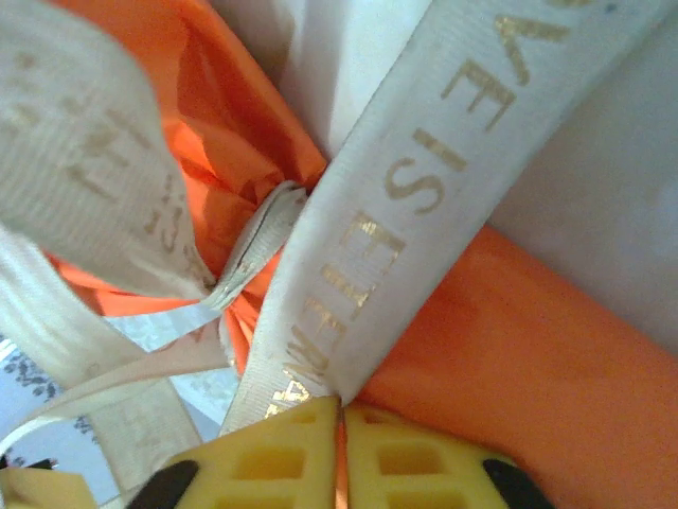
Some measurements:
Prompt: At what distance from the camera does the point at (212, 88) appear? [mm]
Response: That's 88 mm.

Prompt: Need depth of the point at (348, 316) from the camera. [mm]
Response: Approximately 79 mm.

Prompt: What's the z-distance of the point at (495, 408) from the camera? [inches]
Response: I'd estimate 2.8 in.

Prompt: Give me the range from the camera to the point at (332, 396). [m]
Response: That's 0.086 m.

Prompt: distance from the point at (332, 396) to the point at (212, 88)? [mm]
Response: I get 69 mm.

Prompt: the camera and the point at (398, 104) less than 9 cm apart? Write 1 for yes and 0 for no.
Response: 1

